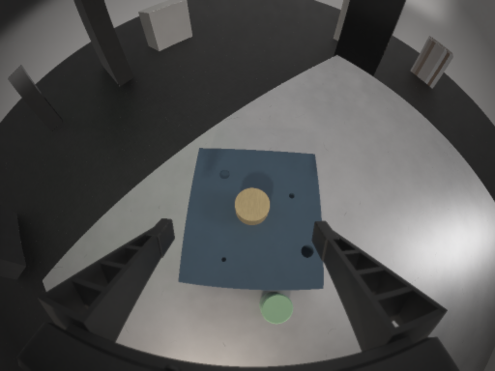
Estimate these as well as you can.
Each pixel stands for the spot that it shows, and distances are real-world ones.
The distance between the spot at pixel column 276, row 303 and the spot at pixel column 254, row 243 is 6.6 cm.
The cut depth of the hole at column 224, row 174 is 0.3 cm.
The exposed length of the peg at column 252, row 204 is 1.6 cm.
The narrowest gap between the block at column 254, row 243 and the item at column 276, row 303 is 0.4 cm.
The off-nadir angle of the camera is 25°.
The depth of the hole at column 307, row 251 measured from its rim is 1.5 cm.
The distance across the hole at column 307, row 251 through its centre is 1.4 cm.
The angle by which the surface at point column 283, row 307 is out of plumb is 90°.
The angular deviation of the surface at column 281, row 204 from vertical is 90°.
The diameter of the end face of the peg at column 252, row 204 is 3.5 cm.
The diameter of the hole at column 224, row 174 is 1.2 cm.
